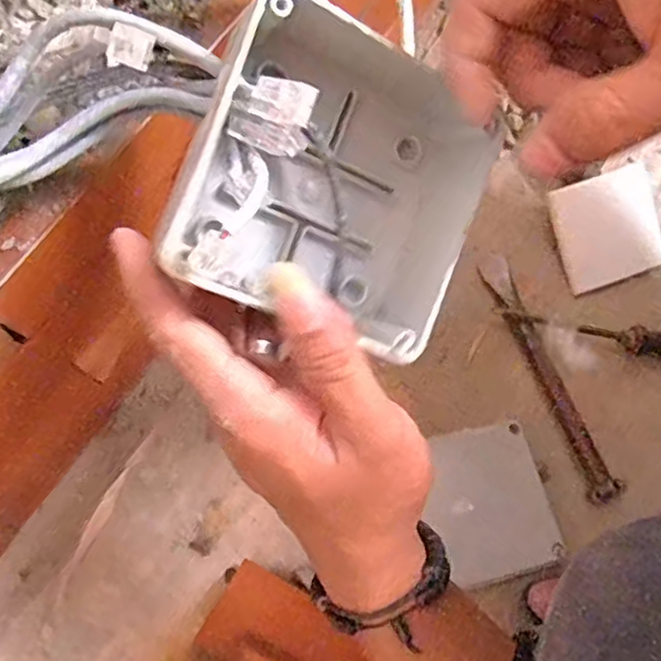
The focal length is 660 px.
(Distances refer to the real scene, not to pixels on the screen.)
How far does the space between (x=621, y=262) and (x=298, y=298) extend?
0.41 meters

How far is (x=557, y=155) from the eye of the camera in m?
0.21

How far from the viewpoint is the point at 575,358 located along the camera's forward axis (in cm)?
52.8

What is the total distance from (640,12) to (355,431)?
15.4 centimetres

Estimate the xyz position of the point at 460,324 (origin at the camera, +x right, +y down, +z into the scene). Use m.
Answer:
(0.104, -0.005, 0.527)

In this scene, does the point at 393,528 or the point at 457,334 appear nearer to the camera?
the point at 393,528

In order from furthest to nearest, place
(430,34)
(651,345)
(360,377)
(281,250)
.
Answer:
(430,34) > (651,345) > (281,250) > (360,377)

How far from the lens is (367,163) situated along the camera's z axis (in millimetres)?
277

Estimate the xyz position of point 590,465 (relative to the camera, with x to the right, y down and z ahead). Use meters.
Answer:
(0.194, 0.101, 0.493)

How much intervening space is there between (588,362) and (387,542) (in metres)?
0.34

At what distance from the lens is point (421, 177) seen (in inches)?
11.22

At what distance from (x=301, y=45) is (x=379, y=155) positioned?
53mm

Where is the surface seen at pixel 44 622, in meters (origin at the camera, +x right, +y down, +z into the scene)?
(-0.199, 0.203, 0.461)

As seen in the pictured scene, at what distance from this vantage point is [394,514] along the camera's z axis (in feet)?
0.79

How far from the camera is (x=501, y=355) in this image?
1.731 feet

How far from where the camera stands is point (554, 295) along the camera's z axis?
54.0cm

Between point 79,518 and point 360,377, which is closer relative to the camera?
point 360,377

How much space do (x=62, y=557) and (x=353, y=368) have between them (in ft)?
1.15

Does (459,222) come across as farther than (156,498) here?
No

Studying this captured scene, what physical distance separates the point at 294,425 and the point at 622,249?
42.0 cm

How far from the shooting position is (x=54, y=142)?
24.4 cm

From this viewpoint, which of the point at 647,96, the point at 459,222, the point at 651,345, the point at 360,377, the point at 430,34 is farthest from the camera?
the point at 430,34

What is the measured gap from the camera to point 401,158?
0.28 meters
